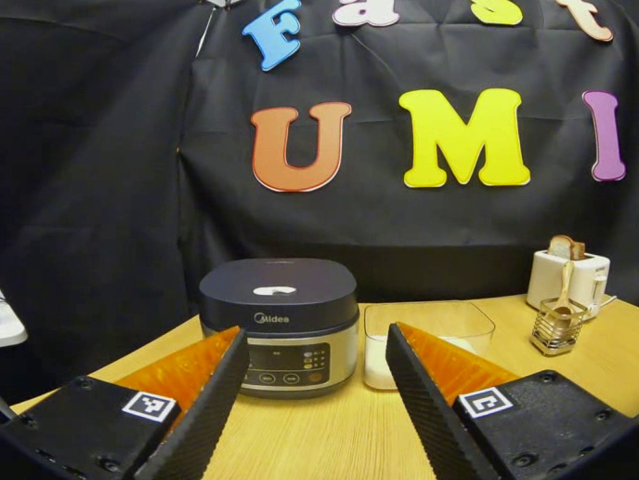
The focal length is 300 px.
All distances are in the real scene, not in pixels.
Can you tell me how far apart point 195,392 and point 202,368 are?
0.059ft

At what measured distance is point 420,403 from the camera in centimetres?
9.0

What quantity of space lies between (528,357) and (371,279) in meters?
0.48

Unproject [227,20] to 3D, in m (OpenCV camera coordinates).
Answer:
(-0.397, -1.010, 0.848)

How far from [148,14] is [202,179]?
79.1cm

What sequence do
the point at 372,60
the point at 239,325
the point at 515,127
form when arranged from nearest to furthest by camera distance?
the point at 239,325
the point at 515,127
the point at 372,60

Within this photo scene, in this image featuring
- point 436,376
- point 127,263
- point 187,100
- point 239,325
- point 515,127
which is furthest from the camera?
point 187,100

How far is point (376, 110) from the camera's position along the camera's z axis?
71.5cm

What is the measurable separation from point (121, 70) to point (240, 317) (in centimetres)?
98.0

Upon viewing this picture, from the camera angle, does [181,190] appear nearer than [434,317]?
No

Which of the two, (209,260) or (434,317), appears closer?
(434,317)

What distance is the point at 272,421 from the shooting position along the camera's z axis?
11.53 inches

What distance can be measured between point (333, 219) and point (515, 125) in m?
0.56

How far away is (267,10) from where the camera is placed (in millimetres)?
778

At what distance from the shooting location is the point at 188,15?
0.77 m

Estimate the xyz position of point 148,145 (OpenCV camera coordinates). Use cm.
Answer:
(-56.9, -33.3, 80.2)

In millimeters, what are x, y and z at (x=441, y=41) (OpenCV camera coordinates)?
(351, -622, 595)

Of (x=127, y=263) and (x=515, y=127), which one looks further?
(x=127, y=263)

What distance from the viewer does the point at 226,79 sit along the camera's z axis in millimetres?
864

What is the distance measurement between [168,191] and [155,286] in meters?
0.36

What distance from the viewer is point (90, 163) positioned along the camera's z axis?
659mm

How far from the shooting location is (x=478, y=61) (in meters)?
0.57

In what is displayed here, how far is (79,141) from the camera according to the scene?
614 millimetres
